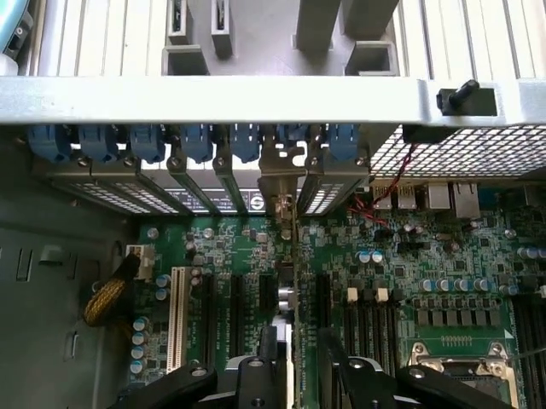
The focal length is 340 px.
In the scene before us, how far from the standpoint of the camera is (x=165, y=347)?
233 millimetres

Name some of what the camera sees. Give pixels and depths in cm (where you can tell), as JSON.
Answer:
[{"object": "blue retaining clips", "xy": [196, 141], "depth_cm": 13.5}, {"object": "gpu", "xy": [286, 293]}]

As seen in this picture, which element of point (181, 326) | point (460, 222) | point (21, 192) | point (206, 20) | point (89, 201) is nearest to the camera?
point (21, 192)

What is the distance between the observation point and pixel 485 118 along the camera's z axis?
10.9cm

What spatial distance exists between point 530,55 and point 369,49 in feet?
0.558

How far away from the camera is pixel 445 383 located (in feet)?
0.284

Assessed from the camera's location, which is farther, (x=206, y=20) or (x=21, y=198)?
(x=206, y=20)

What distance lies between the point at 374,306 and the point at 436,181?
0.319ft

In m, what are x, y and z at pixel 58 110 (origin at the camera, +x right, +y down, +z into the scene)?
(-0.069, -0.032, 0.107)

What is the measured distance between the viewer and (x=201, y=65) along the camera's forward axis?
272 millimetres

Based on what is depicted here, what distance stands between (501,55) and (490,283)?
0.214m

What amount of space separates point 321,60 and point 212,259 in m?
0.199

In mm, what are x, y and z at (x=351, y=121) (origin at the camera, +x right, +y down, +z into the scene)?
(25, -28, 108)

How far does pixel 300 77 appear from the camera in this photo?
110 mm

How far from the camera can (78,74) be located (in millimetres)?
301

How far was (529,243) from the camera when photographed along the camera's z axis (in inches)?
9.89

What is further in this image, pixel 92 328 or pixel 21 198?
pixel 92 328

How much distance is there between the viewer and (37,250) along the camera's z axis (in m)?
0.152
